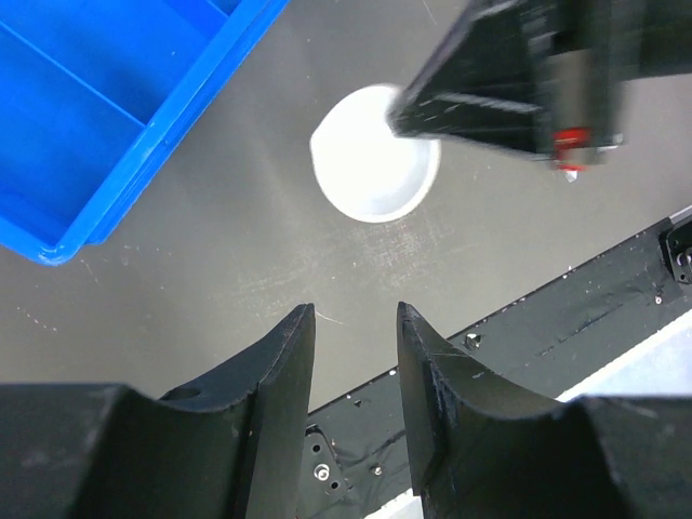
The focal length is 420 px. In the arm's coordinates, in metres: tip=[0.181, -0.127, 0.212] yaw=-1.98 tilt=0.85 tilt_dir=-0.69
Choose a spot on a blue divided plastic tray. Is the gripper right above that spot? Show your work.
Blue divided plastic tray: pixel (106, 80)
Where the gripper would land: (281, 268)
Offset right in the image ≈ -0.120 m
Offset up in the image ≈ 0.134 m
Image right, in the arm's axes = (cos(yaw), sin(yaw)) = (cos(-1.98), sin(-1.98)) = (-0.398, -0.917)
Image up, in the arm's axes = (-sin(yaw), cos(yaw)) = (0.917, -0.398)
Move = offset right * image right + offset up * image up = -0.120 * (-0.398, -0.917) + 0.134 * (0.917, -0.398) = (0.171, 0.057) m
Target = tip + move = (0.181, -0.127) + (0.171, 0.057) = (0.352, -0.070) m
Distance to move = sqrt(0.171^2 + 0.057^2) = 0.180 m
Lined up (within 0.02 m)? 0.180 >= 0.02, so no
